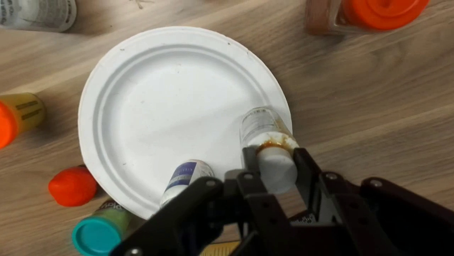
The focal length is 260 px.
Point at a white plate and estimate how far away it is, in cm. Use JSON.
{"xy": [177, 82], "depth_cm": 26.3}
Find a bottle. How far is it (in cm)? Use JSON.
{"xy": [335, 16], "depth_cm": 17.0}
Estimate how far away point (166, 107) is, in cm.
27.3
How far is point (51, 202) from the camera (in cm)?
32.0
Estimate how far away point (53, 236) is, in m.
0.337
